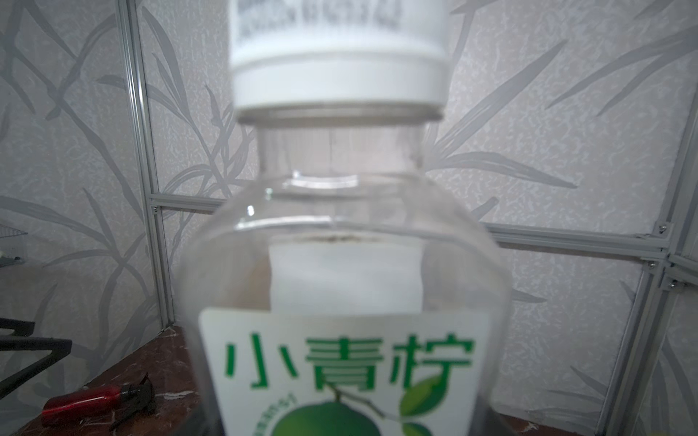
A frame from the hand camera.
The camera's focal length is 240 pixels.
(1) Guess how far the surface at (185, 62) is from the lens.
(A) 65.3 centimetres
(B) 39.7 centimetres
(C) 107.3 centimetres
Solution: A
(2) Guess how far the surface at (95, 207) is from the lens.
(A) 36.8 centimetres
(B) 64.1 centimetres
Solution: B
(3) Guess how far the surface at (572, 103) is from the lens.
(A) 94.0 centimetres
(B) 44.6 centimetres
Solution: B
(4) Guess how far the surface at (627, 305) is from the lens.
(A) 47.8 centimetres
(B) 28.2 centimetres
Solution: A
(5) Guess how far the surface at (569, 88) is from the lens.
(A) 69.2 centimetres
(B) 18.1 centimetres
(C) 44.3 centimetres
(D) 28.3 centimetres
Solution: C
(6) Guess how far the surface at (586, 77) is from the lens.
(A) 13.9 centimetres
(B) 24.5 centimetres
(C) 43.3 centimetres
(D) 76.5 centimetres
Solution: C
